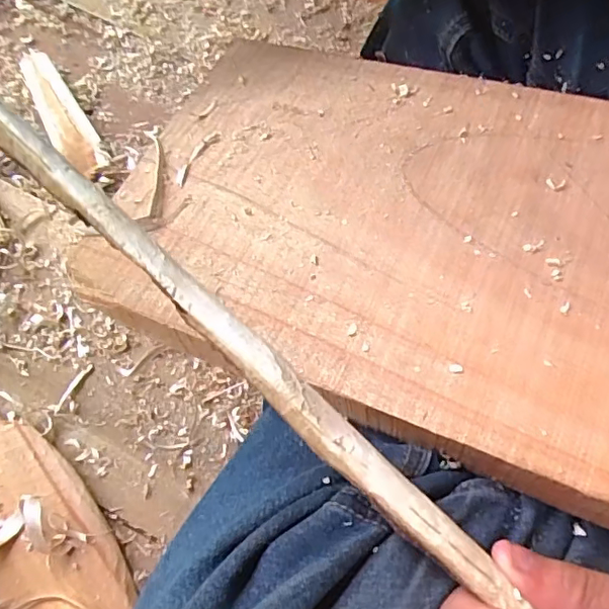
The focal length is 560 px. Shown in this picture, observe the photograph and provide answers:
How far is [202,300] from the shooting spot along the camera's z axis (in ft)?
0.625

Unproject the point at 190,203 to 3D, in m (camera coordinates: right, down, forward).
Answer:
(-0.059, -0.052, 0.292)

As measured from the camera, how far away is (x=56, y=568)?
356 mm

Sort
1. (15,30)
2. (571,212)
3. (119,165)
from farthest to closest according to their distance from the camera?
(15,30) > (119,165) > (571,212)

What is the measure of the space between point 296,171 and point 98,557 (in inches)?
10.90

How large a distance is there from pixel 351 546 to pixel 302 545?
16 millimetres

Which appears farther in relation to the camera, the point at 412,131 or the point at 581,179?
the point at 412,131

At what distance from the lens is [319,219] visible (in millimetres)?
274

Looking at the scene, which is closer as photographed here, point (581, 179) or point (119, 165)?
point (581, 179)

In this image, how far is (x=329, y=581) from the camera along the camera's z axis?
7.00 inches

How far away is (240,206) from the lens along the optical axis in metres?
0.284

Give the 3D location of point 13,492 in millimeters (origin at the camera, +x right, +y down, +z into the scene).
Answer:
(-192, 124, 372)

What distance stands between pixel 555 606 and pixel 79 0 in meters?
0.598

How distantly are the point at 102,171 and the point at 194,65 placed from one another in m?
0.138

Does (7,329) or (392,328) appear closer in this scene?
(392,328)

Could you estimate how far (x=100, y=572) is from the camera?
0.363 m

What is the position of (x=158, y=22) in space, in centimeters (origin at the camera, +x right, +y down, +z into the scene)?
(-13.5, -26.1, 52.1)

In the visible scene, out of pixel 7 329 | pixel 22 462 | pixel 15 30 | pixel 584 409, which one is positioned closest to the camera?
pixel 584 409

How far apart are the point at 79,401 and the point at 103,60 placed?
311 millimetres

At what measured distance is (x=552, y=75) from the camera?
0.310m

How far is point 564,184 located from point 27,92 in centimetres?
45.3

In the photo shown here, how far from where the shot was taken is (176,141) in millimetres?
317

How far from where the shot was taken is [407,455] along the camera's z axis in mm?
216
